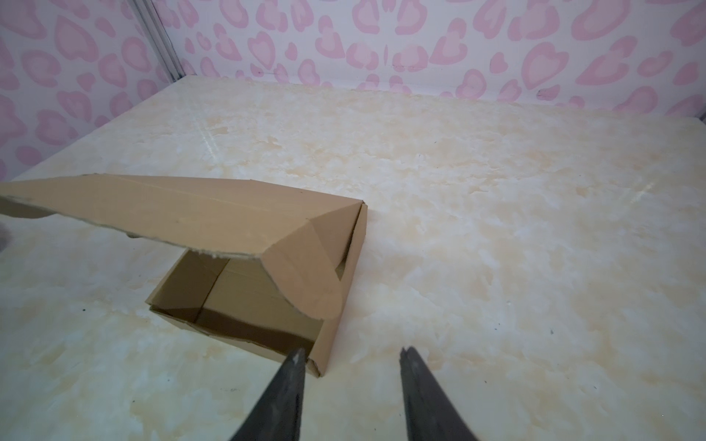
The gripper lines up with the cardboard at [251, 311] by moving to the left.
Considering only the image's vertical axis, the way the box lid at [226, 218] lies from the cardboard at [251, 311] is up.
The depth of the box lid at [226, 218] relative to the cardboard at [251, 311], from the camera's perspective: closer.
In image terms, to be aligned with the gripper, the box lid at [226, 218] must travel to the right.
